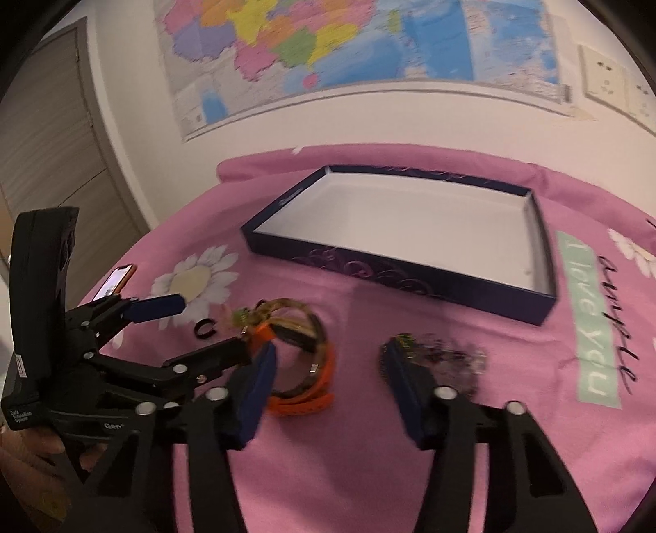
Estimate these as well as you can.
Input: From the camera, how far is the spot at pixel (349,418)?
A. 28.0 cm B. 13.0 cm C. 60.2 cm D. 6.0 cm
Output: B
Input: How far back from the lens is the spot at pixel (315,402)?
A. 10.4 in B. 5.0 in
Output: B
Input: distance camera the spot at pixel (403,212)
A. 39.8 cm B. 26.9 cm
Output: B
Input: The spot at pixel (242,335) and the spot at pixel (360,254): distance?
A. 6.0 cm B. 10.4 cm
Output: B
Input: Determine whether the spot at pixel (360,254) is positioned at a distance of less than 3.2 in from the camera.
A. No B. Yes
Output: A
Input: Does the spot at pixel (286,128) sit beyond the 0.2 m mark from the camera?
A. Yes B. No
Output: A
